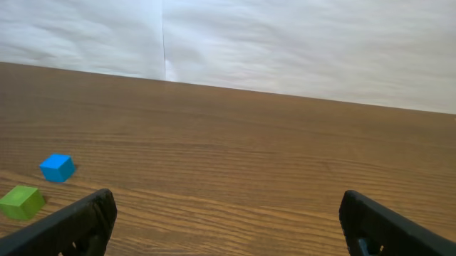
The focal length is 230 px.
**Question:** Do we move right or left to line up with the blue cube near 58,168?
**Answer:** Pretty sure it's left.

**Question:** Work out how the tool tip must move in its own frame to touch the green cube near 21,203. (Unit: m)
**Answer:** You'd move 0.228 metres left, 0.117 metres down and 0.108 metres forward.

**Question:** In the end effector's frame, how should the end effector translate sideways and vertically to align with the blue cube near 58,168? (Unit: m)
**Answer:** In the gripper frame, pointing the fingers straight at the blue cube near 58,168 calls for a shift of 0.226 metres left and 0.116 metres down.

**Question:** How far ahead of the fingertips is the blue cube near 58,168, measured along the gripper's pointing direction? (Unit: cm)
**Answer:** That'd be 16.8 centimetres.

